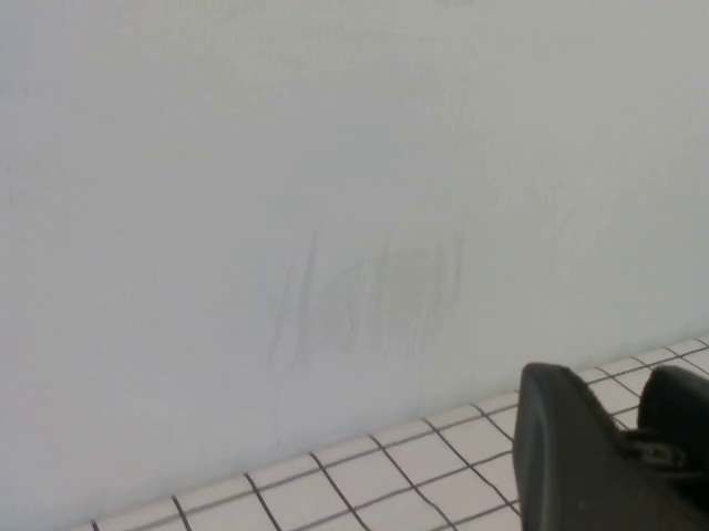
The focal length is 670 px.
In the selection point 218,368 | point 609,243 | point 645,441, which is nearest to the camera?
point 645,441

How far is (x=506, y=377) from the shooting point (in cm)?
54.3

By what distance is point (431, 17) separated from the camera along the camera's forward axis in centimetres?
38.7

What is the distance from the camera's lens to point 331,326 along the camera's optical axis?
0.43 m

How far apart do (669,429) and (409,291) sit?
349 mm

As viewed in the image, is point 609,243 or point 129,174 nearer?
point 129,174

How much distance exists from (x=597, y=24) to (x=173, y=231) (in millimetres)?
310

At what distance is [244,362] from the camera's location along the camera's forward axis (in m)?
0.40

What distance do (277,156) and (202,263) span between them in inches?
2.83

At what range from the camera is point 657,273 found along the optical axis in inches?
23.26

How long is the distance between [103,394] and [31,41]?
18.3 centimetres

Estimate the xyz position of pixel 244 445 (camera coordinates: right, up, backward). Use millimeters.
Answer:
(-65, -109, -427)

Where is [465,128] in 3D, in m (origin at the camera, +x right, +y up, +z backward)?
(0.074, 0.091, -0.423)

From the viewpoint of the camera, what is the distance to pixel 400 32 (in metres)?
0.38

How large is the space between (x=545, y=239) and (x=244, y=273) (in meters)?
0.24

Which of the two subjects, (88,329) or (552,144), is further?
(552,144)

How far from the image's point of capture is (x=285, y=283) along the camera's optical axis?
0.40 metres

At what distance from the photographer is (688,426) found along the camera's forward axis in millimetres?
100

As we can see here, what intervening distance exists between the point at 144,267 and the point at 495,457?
27.4 cm

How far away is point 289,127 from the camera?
0.37 m

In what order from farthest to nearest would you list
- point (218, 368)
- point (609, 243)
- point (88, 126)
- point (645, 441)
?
1. point (609, 243)
2. point (218, 368)
3. point (88, 126)
4. point (645, 441)

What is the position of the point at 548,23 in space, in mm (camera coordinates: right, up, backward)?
(128, 159, -430)

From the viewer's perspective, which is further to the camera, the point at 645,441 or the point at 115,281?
the point at 115,281
